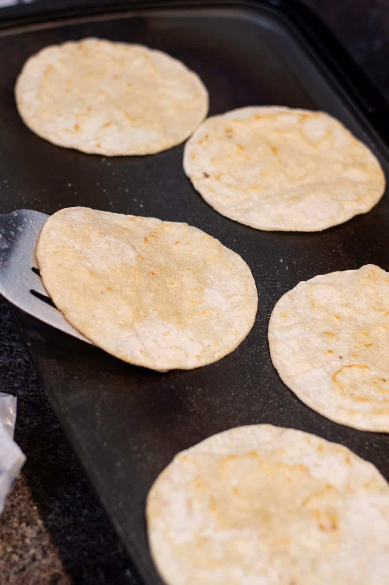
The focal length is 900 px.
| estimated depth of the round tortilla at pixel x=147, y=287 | 572 millimetres |
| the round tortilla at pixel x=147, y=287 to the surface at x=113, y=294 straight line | 25 millimetres |
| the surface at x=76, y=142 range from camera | 674 millimetres |
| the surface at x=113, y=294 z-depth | 559 millimetres |
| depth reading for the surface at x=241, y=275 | 600 millimetres |
